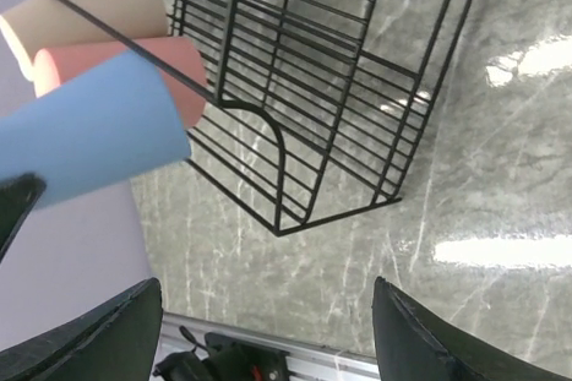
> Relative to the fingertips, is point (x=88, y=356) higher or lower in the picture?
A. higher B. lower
B.
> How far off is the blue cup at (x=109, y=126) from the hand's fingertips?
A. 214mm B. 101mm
A.
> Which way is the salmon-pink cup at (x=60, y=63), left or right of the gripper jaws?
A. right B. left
B.
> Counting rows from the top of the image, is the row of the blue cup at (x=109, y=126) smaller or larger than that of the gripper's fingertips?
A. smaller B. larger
A.
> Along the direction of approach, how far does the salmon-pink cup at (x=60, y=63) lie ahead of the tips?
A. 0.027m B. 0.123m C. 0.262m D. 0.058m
C.
